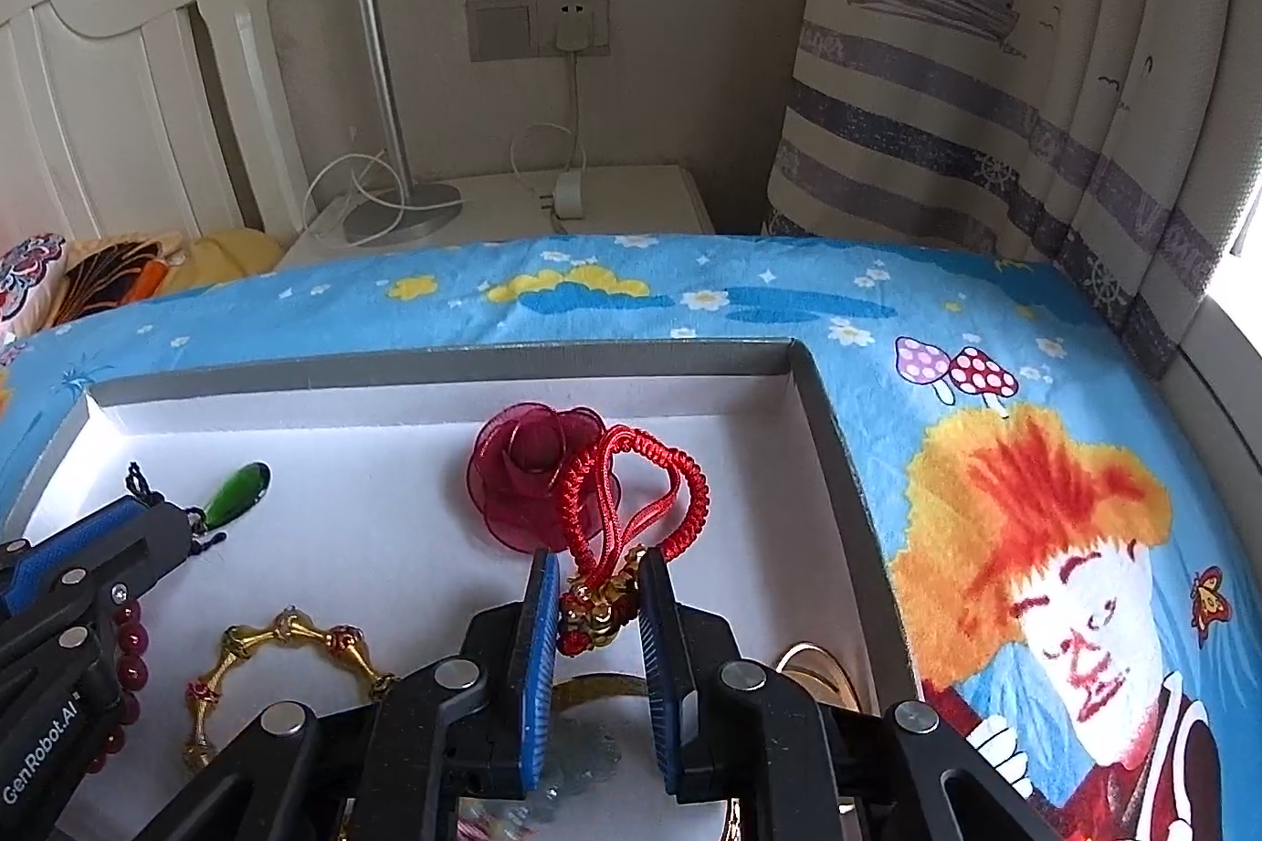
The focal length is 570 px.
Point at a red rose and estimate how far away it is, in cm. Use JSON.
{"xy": [526, 447], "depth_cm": 15.2}
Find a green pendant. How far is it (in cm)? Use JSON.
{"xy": [247, 484], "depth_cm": 16.5}
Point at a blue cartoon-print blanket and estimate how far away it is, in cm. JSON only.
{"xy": [1028, 633], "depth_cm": 12.5}
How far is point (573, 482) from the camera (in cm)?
14.1
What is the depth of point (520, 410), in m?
0.161
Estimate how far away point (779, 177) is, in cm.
47.4
